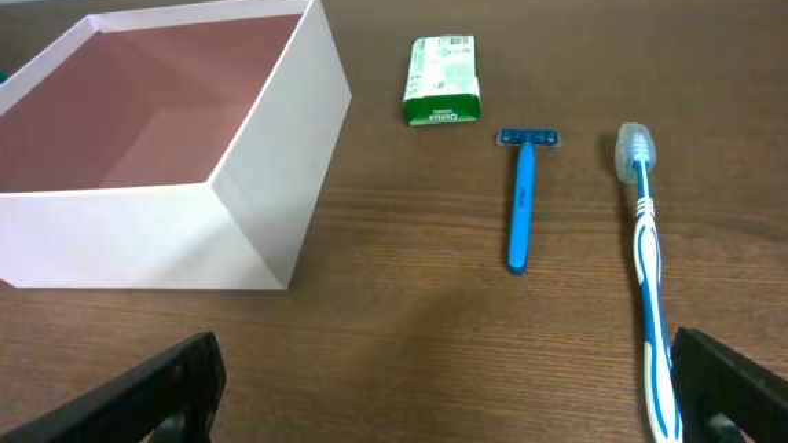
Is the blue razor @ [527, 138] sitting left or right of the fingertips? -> right
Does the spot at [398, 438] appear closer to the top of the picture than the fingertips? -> no
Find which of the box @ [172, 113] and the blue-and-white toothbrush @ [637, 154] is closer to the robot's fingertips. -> blue-and-white toothbrush
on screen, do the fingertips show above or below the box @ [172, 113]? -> below
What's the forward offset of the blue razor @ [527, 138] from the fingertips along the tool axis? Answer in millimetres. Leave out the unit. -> 227
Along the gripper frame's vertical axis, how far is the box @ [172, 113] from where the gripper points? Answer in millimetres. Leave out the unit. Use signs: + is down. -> 31
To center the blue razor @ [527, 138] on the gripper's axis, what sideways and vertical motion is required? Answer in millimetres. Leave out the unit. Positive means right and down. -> (62, 23)
